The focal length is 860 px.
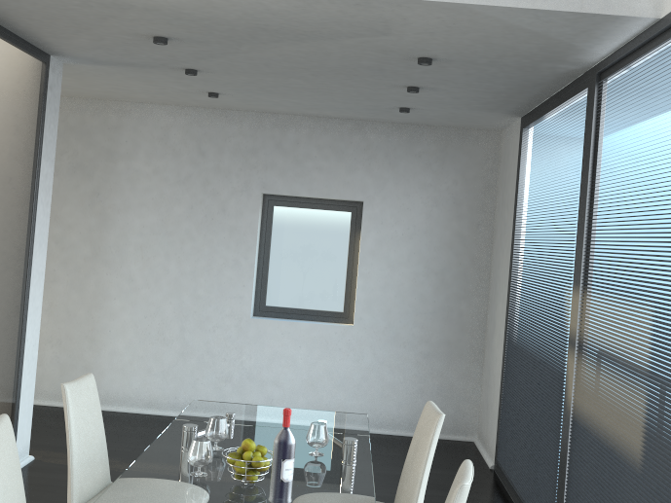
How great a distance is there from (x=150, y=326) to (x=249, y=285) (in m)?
0.94

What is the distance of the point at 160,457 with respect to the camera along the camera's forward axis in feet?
11.4

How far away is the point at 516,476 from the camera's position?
227 inches

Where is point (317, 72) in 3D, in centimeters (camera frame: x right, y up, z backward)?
(-11, 113, -543)

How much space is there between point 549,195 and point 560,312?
0.87 meters

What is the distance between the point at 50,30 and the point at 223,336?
135 inches

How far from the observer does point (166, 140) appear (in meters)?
7.55

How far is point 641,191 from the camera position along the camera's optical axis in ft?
12.4

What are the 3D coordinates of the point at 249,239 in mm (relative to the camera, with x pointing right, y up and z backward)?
(-748, 103, -7548)

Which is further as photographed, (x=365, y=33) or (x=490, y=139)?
(x=490, y=139)

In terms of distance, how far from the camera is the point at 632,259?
3.72 metres

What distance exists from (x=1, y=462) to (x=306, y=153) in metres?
5.03

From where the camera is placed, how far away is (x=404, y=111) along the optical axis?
6.58 metres

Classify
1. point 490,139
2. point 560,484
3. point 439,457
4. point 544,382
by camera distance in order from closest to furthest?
point 560,484, point 544,382, point 439,457, point 490,139

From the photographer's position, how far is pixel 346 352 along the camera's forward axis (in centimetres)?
755

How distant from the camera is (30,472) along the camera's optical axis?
221 inches

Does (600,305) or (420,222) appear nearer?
(600,305)

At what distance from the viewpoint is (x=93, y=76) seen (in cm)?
630

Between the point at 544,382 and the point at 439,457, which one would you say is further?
the point at 439,457

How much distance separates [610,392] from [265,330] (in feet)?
13.4

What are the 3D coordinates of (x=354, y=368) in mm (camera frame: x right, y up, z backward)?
(170, -1014, -7547)

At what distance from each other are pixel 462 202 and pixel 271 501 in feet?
16.0

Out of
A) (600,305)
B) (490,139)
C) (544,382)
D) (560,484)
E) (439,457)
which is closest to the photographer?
(600,305)
